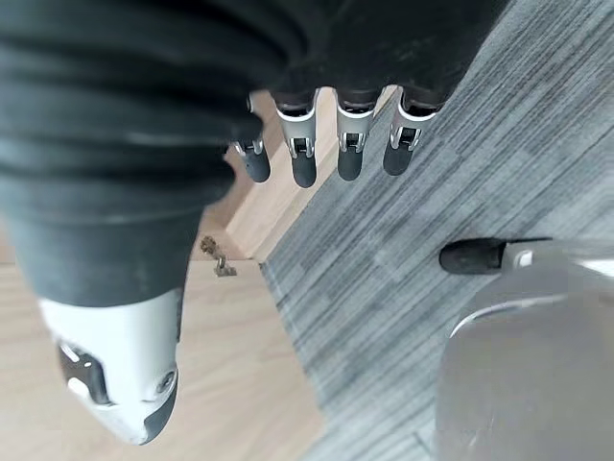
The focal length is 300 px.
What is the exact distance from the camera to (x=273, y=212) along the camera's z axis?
703 mm

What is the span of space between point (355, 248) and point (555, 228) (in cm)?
34.2

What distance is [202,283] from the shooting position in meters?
0.588

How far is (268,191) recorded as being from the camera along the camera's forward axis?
2.313 ft

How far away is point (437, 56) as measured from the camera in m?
0.067

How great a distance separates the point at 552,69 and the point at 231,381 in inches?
29.49

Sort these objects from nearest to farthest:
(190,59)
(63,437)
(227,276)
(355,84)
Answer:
(190,59)
(355,84)
(63,437)
(227,276)

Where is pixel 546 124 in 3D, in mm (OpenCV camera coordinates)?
(421, -201, 499)

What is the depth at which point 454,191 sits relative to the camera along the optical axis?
1.874 feet

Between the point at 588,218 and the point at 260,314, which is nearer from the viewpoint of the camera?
the point at 588,218

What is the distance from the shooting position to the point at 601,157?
46.5 centimetres

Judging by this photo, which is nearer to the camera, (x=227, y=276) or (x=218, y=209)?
(x=227, y=276)

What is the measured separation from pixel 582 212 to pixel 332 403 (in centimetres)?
59.8

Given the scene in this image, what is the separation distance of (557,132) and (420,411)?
0.556 metres

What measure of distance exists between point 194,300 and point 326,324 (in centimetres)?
31.3

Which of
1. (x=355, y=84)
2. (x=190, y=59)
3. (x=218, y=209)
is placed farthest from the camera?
(x=218, y=209)

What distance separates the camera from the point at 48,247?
0.045m

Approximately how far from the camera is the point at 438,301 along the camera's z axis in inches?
23.09

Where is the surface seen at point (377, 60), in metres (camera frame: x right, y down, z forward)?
(0.019, -0.040, 0.066)

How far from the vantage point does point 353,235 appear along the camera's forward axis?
671mm

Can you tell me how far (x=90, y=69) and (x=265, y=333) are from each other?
2.165 ft

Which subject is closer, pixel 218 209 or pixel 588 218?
pixel 588 218

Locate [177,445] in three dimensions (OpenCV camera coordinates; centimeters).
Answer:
(-15.4, 26.6, 40.6)
